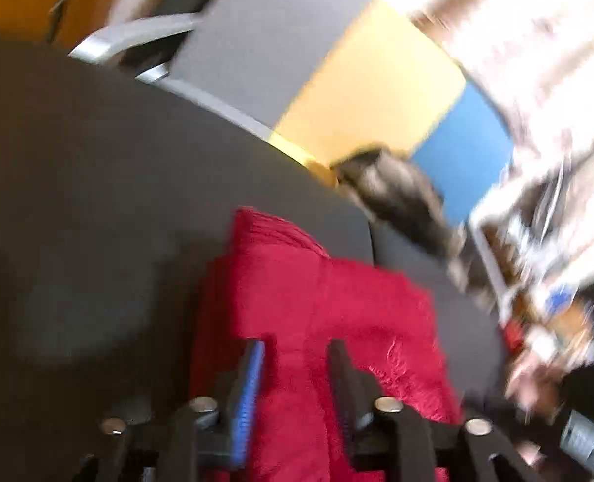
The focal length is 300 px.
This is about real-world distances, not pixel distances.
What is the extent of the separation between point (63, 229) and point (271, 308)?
14.5 cm

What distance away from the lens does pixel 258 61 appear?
79.4 cm

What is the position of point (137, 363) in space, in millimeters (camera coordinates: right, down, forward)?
(-86, 65, 137)

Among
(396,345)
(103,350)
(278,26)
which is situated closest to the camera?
(103,350)

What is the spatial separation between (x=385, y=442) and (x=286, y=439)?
4.7 centimetres

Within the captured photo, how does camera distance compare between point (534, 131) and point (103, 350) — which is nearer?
point (103, 350)

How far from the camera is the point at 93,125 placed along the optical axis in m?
0.219

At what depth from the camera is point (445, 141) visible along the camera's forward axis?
2.939 ft

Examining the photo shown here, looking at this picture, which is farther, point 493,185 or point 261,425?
point 493,185

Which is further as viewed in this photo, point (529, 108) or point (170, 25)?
point (529, 108)

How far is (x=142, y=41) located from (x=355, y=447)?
0.729m

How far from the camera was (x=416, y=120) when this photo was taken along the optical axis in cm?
86.7

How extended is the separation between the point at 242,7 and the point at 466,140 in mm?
846

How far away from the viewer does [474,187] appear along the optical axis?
0.981m

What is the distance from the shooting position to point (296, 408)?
108mm

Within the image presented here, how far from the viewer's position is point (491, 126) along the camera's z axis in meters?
0.871

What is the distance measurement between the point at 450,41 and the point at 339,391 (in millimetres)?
1121

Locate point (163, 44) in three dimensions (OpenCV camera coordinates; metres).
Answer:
(-0.445, -0.676, 0.797)

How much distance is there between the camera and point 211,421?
7.1cm

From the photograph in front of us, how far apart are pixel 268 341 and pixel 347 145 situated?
0.889 m

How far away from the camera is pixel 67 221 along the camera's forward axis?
157 millimetres

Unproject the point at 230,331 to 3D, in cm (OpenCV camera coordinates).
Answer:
(-2.8, 3.8, 12.1)

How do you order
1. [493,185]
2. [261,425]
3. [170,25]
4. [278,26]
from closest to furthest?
1. [261,425]
2. [170,25]
3. [278,26]
4. [493,185]
